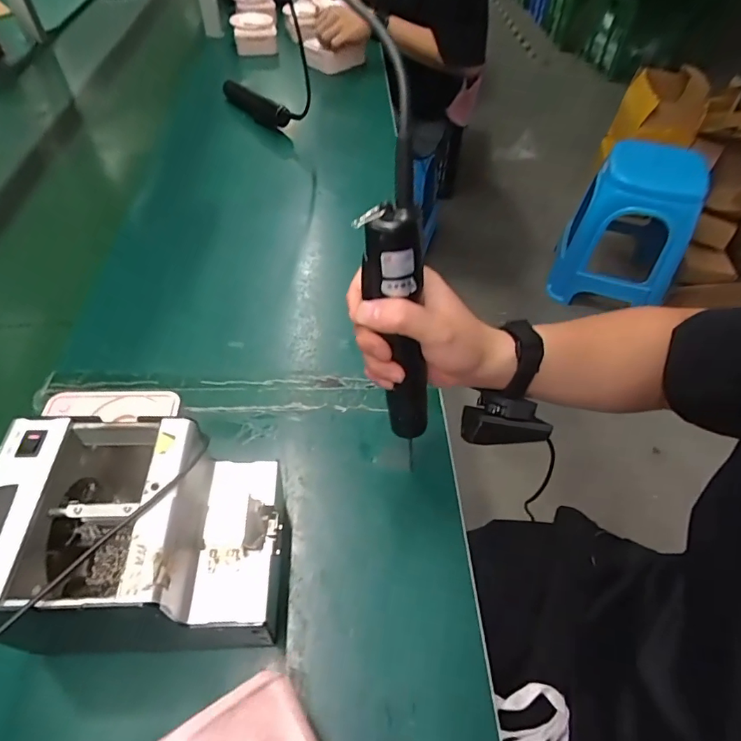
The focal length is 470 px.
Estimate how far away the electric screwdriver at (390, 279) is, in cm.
35.5
